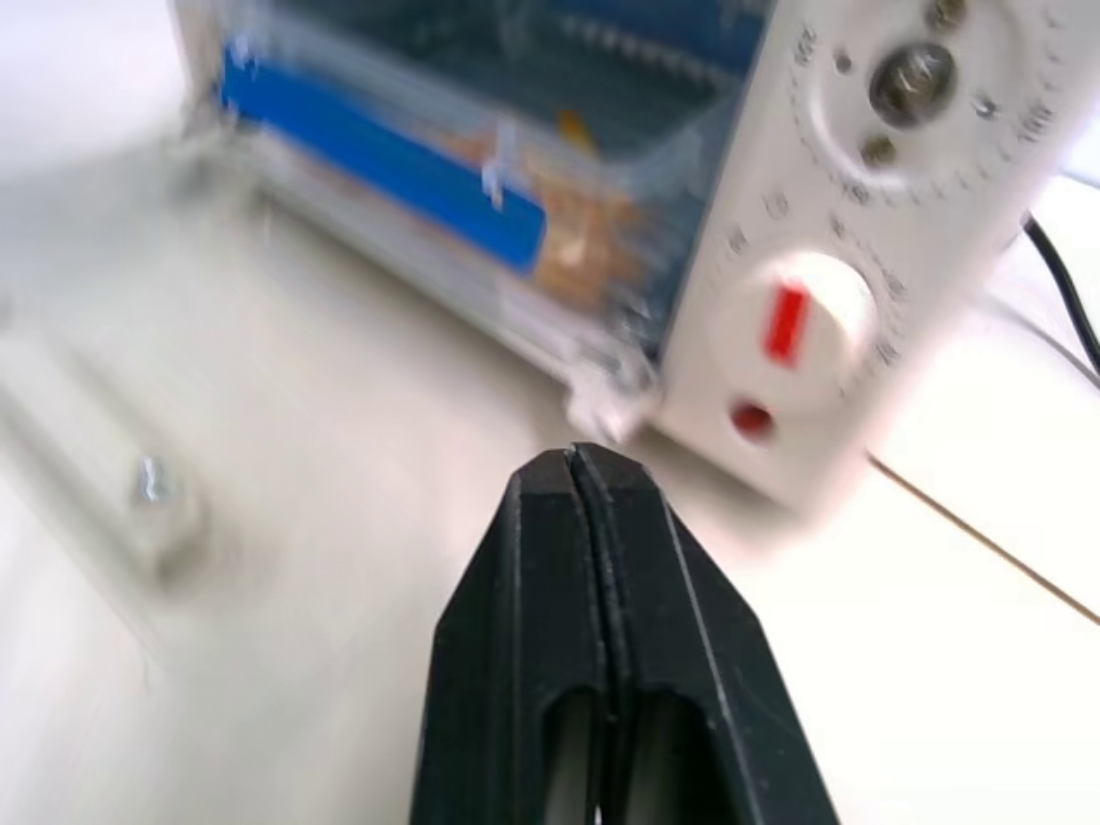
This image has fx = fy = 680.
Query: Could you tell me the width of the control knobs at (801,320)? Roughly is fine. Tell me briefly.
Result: The control knobs at (801,320) is approximately 4 centimeters in width.
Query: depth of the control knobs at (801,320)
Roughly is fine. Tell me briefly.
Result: Along the camera's viewing axis, the control knobs at (801,320) is 16 centimeters out.
